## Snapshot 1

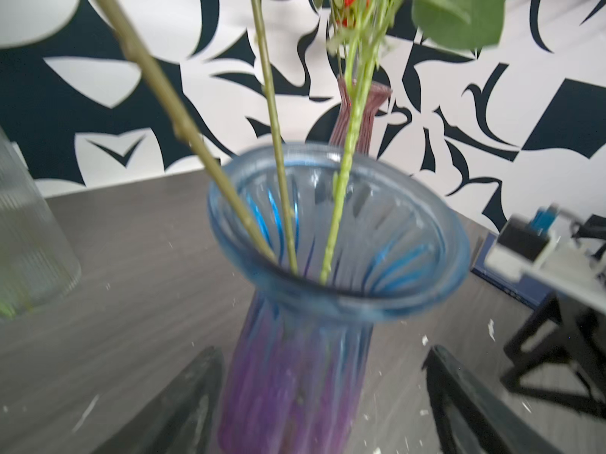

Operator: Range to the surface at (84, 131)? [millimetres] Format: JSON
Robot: {"estimate_mm": 430}
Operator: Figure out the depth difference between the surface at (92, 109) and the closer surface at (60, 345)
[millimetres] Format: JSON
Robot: {"estimate_mm": 168}
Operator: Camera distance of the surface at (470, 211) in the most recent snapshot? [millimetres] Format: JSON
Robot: {"estimate_mm": 625}
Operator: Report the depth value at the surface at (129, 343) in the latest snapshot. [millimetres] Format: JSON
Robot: {"estimate_mm": 264}
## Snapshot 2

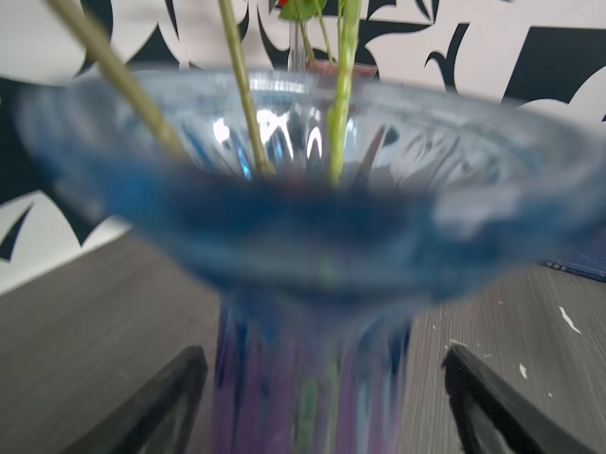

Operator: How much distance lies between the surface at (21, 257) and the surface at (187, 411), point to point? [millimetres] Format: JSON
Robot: {"estimate_mm": 380}
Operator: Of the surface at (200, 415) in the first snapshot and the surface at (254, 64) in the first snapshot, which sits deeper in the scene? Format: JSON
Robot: {"estimate": "surface at (254, 64) in the first snapshot"}
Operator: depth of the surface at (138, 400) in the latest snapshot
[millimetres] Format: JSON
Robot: {"estimate_mm": 71}
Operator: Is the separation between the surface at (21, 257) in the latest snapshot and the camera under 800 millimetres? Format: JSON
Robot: {"estimate": true}
